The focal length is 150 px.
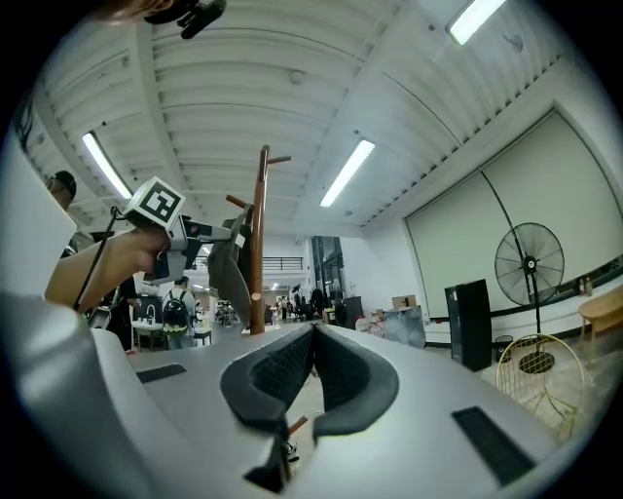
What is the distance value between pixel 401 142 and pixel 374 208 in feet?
5.914

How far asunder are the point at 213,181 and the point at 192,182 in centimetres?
40.3

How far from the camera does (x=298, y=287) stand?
585.8 centimetres

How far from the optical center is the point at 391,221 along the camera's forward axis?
331.6 cm

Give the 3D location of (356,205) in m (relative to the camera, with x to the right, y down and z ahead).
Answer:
(0.987, -1.010, 3.239)

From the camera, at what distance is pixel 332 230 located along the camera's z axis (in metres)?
3.915

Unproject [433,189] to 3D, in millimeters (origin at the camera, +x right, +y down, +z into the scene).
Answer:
(2329, -1158, 2287)

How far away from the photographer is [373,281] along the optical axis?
3.891 meters

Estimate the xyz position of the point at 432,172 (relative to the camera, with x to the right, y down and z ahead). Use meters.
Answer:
(2.288, -1.466, 2.197)

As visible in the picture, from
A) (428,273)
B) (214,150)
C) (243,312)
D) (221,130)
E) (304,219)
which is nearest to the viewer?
(243,312)

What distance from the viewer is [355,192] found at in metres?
2.813

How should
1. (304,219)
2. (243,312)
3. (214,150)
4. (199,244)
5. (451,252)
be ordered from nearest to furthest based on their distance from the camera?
(199,244) < (243,312) < (214,150) < (451,252) < (304,219)

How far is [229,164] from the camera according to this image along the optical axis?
185.9 centimetres

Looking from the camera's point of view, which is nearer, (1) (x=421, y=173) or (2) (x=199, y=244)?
(2) (x=199, y=244)

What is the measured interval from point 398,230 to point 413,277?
3.634 feet

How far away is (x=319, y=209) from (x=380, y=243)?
1.834 metres

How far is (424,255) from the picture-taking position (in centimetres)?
268.8

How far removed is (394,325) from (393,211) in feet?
8.147

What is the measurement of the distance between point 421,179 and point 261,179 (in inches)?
130.57

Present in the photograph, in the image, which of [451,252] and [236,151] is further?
[451,252]

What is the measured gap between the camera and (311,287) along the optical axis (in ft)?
18.925

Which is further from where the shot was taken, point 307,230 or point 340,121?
point 307,230

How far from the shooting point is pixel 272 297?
18.412 feet
